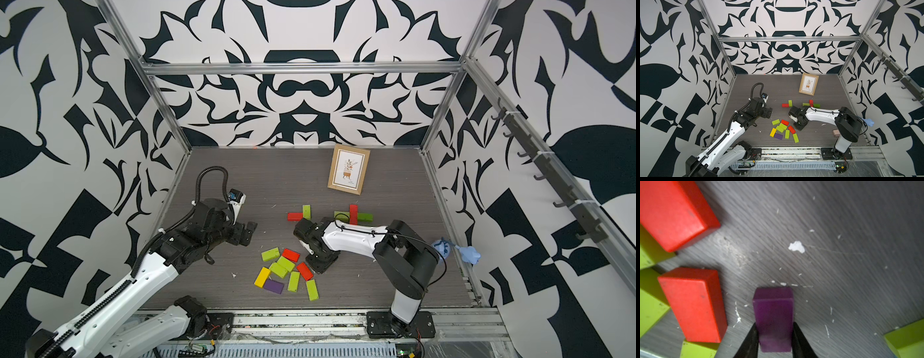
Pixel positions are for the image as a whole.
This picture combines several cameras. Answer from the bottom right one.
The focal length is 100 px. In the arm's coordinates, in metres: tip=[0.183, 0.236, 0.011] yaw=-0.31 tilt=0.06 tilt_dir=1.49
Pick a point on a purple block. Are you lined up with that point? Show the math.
Purple block: at (773, 303)
Spot straight below the gripper: (777, 326)
Gap right in the picture ≈ -0.003 m
Gap up in the picture ≈ 0.037 m
Picture right, in the arm's axes = (cos(yaw), sin(yaw)) = (cos(-0.31), sin(-0.31)) = (0.952, -0.305)
Picture up, in the arm's axes = (-sin(yaw), cos(yaw)) = (0.305, 0.952)
Move = gap right * picture right + gap up * picture up = -0.003 * (0.952, -0.305) + 0.037 * (0.305, 0.952) = (0.008, 0.036) m
Target = tip + move = (0.183, 0.236) + (0.008, 0.036) = (0.191, 0.272) m
Length of the move = sqrt(0.008^2 + 0.036^2) = 0.037 m
Lined up (within 0.02 m)? 0.037 >= 0.02, so no
